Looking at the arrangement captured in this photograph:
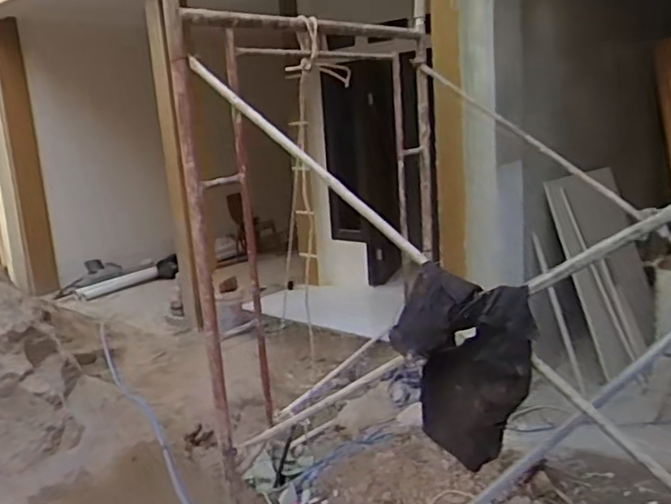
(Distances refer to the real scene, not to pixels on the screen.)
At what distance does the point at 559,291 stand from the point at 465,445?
5.202 feet

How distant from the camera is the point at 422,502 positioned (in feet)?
7.574

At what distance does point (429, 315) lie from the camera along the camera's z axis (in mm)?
1213

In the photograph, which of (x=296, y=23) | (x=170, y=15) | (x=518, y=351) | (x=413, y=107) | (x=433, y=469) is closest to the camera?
(x=518, y=351)

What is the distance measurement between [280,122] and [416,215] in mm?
816

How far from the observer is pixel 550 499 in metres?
2.495

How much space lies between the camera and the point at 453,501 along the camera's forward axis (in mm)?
2282

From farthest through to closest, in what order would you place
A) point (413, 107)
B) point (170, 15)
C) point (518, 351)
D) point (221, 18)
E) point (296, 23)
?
point (413, 107), point (296, 23), point (221, 18), point (170, 15), point (518, 351)

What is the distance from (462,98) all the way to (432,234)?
631 millimetres

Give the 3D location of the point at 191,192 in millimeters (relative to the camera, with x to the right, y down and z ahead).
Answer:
(-442, -183, 1864)

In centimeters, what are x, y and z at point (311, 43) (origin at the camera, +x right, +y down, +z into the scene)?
(-8.8, -76.9, 224.5)

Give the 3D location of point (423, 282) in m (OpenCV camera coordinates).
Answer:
(0.181, 0.062, 1.247)

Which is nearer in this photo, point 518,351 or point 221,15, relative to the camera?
point 518,351

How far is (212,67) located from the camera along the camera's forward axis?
1.983 meters

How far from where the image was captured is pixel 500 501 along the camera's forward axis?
2291mm

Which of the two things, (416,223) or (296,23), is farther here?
(416,223)

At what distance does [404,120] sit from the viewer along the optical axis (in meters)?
2.722

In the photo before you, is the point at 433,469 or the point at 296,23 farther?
the point at 433,469

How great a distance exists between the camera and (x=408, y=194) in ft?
8.704

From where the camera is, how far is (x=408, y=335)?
1.256m

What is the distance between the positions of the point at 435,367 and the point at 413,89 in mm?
1812

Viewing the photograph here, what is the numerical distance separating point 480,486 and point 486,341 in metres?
1.416

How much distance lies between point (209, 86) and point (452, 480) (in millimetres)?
1706
